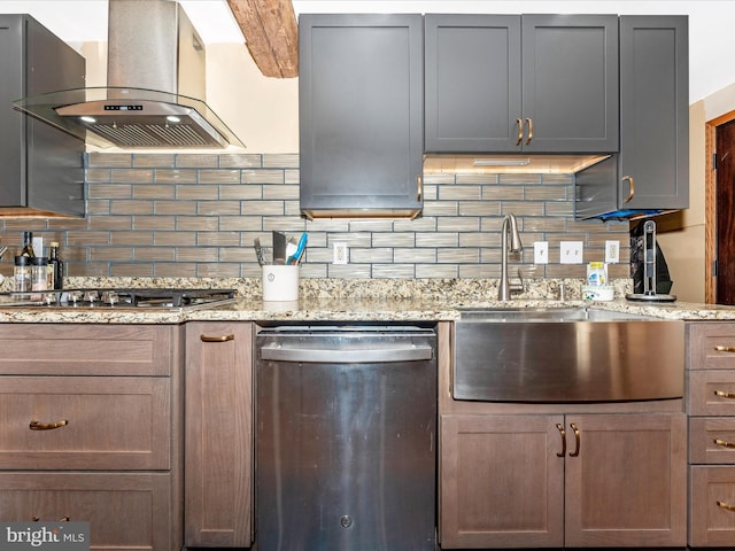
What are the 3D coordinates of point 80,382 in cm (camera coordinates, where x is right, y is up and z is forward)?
(-95, -36, 138)

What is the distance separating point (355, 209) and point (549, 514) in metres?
1.36

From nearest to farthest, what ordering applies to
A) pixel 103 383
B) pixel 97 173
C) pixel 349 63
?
pixel 103 383, pixel 349 63, pixel 97 173

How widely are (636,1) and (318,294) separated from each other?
2.05 meters

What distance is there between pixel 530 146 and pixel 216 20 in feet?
5.33

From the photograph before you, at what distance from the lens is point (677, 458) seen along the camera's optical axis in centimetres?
143

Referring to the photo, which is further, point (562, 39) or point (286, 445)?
point (562, 39)

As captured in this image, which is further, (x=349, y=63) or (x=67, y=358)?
(x=349, y=63)

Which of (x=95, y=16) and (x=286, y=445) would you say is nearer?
(x=286, y=445)

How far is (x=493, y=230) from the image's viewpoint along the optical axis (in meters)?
2.12

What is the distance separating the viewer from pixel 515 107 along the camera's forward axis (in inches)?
70.7

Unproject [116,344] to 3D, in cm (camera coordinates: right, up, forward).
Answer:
(-84, -23, 139)

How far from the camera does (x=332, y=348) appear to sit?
1437 mm

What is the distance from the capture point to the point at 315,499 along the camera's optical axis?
4.66 ft

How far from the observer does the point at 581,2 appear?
76.5 inches

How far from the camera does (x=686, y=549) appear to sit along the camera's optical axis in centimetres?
146

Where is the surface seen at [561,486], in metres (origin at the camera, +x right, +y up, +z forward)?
(0.67, -0.73, 1.44)

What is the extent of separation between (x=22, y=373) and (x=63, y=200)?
0.94 m

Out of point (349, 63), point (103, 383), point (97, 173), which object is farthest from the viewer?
point (97, 173)

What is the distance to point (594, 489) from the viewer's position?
1.44m

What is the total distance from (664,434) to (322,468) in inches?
46.7

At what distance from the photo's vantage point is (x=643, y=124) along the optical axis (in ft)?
5.91

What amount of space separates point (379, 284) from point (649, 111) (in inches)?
55.7
